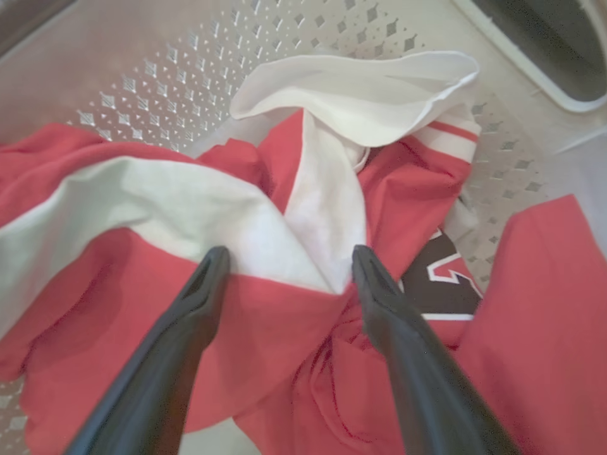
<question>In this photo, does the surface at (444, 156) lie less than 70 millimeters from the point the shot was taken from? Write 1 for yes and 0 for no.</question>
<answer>0</answer>
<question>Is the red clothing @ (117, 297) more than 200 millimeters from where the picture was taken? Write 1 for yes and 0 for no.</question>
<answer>0</answer>
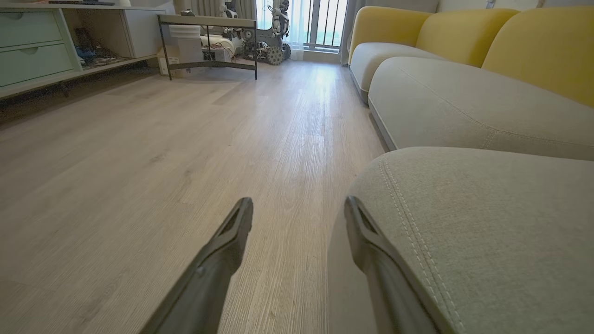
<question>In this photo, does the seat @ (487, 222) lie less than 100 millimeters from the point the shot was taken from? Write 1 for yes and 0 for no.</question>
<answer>0</answer>
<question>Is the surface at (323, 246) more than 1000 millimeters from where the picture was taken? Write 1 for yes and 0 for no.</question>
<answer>0</answer>
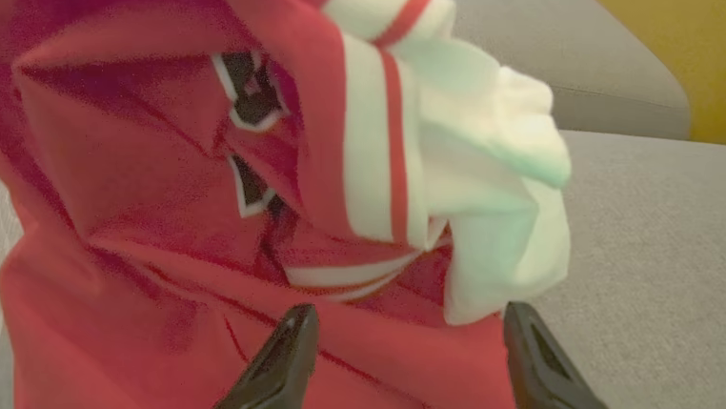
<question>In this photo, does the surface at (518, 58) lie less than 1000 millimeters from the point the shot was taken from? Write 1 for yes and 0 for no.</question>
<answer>1</answer>
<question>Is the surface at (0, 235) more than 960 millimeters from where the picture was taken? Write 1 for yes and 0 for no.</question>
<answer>0</answer>
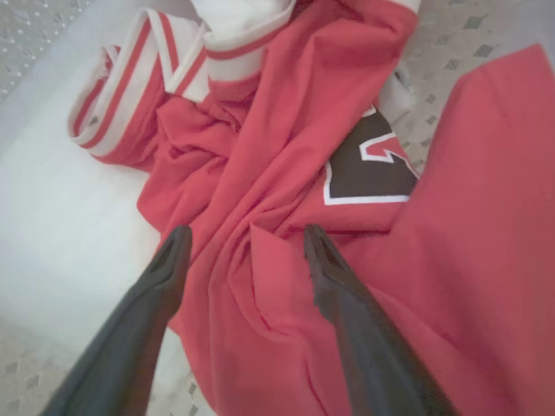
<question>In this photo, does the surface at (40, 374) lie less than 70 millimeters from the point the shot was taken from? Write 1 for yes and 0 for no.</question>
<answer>0</answer>
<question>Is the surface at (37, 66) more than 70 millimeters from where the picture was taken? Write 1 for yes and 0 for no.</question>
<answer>1</answer>
